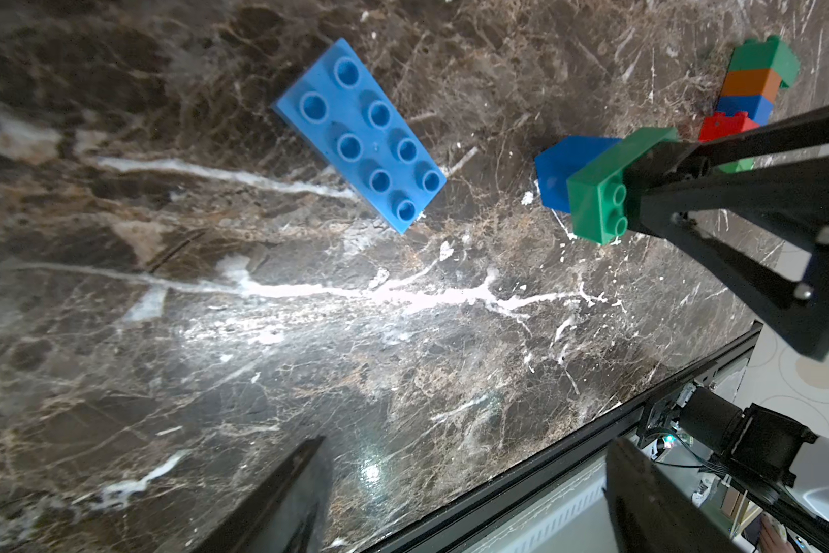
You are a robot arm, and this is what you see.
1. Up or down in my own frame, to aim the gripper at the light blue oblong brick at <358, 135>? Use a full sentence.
In the end effector's frame, pointing straight at the light blue oblong brick at <358, 135> requires the gripper to move up.
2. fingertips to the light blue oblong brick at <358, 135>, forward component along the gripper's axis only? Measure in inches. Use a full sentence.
Only counting the approach direction, the light blue oblong brick at <358, 135> is forward of the fingertip plane by 2.8 inches.
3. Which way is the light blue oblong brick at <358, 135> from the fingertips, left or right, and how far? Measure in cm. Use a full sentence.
The lateral shift required before the jaws line up with the light blue oblong brick at <358, 135> is 4.0 centimeters left.
